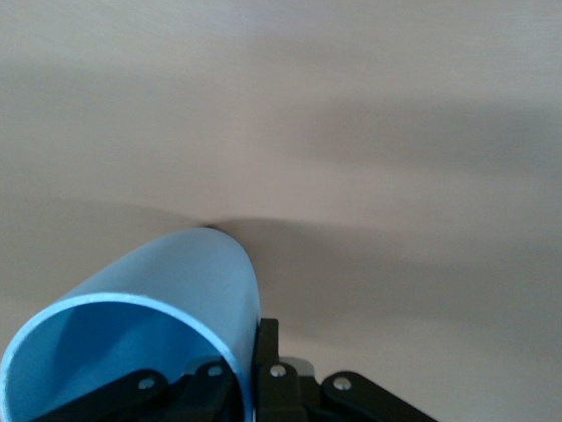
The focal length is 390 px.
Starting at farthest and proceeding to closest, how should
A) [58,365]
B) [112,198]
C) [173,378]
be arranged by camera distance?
[112,198] → [173,378] → [58,365]

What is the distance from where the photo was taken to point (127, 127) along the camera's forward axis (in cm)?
20.4

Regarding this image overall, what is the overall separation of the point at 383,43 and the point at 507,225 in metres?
0.12

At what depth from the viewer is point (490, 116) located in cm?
18.6

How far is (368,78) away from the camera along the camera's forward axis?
18.4cm

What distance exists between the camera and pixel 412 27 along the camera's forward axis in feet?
0.57

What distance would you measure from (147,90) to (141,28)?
29 millimetres

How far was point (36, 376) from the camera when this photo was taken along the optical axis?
129 millimetres

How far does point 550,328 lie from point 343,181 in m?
0.15

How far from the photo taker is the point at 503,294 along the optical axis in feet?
0.72

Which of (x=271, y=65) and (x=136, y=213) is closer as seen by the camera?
(x=271, y=65)

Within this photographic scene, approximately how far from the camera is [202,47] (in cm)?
18.6

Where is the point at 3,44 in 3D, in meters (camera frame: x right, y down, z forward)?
(-0.140, -0.084, 0.193)

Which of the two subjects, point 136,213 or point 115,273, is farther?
point 136,213

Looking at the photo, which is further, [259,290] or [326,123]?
[259,290]

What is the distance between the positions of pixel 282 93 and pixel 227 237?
0.08 m

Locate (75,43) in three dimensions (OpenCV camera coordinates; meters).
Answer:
(-0.102, -0.083, 0.190)

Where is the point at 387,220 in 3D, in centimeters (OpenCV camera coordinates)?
(5.7, 0.5, 21.1)

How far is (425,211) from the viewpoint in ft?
0.68

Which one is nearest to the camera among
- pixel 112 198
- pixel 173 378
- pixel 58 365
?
pixel 58 365

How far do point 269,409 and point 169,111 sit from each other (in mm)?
153

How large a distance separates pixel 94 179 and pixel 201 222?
0.06 m

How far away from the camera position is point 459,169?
19.7 centimetres
